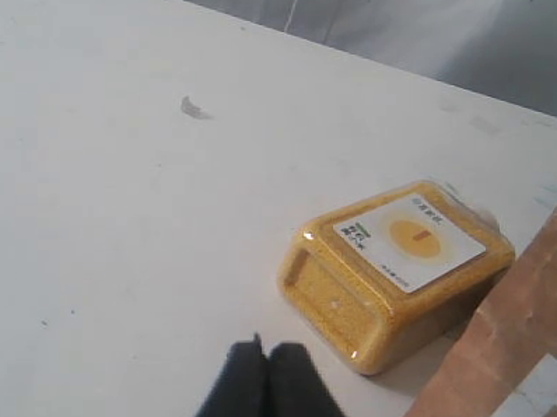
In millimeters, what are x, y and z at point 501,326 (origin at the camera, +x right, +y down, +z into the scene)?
(86, 46, 269)

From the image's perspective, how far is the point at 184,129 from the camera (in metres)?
0.519

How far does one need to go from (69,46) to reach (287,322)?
1.036 ft

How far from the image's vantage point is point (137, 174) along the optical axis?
457 millimetres

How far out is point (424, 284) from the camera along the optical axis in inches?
14.66

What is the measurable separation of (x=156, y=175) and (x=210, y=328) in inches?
5.29

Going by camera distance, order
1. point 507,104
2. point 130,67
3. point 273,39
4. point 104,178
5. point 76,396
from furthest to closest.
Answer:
point 507,104, point 273,39, point 130,67, point 104,178, point 76,396

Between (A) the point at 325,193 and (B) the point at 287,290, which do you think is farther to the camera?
(A) the point at 325,193

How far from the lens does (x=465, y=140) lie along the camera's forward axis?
2.186 ft

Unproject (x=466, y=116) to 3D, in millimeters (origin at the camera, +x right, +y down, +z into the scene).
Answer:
(193, -94, 714)

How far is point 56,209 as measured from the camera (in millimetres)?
405

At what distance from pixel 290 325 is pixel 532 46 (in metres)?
0.558

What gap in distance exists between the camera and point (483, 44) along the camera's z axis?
0.805 metres

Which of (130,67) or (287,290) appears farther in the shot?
(130,67)

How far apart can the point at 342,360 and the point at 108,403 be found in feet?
0.433

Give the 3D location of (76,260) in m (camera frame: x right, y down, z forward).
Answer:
(-0.111, 0.029, 0.376)

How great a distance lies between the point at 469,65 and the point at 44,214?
584 mm

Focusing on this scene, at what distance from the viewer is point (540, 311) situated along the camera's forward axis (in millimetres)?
264

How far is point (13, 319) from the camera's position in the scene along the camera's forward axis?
13.09 inches

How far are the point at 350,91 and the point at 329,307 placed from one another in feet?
1.113

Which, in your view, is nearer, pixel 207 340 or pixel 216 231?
pixel 207 340

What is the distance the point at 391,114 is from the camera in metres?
0.660

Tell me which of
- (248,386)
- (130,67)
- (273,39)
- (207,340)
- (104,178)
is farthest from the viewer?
(273,39)
